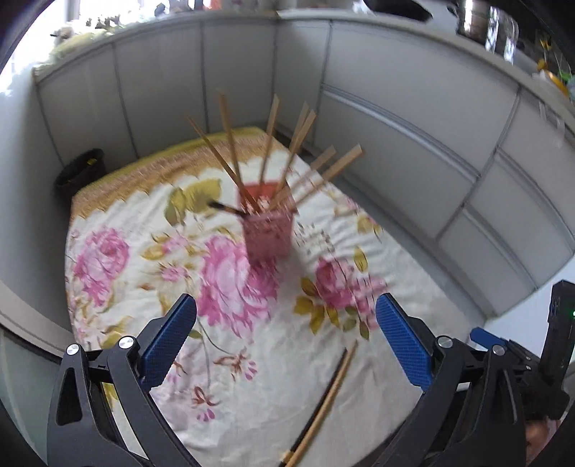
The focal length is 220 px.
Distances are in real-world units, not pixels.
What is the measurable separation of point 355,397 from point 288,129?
1.268 m

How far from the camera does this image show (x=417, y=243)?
2.624 ft

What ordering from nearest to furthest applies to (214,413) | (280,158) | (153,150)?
(214,413), (280,158), (153,150)

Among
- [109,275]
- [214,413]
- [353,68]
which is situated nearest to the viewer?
[214,413]

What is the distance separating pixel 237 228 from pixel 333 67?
803 mm

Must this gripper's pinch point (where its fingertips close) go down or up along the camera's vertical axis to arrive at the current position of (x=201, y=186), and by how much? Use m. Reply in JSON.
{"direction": "up", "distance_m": 0.142}

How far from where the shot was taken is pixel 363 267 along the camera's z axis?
0.352 m

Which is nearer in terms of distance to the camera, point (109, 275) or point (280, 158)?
point (109, 275)

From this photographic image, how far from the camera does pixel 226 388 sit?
22.3 cm

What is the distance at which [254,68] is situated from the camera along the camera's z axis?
2.924 ft

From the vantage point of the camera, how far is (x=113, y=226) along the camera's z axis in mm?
358

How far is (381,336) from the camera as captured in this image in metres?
0.277

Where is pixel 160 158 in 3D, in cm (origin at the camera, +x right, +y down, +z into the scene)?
(-34.4, -20.6, 50.2)

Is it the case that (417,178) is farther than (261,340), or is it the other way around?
(417,178)

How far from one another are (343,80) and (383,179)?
441 millimetres

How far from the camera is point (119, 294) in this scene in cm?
28.1

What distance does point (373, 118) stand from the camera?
2.320 ft

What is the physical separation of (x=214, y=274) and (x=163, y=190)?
253mm

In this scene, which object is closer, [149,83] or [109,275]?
[109,275]

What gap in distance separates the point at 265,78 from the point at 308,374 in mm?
1264

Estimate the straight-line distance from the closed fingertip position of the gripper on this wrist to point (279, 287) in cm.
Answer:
19.8

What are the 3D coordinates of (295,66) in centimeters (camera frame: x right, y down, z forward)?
(3.7, -83.0, 86.6)

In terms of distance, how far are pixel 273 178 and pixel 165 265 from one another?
292 millimetres

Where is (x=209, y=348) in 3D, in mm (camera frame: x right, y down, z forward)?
(-104, 151, 255)

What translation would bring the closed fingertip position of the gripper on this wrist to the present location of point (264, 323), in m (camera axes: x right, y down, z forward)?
(-0.031, 0.087, 0.156)

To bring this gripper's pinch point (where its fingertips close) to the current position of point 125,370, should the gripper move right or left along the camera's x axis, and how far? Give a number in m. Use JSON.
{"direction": "left", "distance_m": 0.051}

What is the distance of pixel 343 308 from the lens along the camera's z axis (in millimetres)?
306
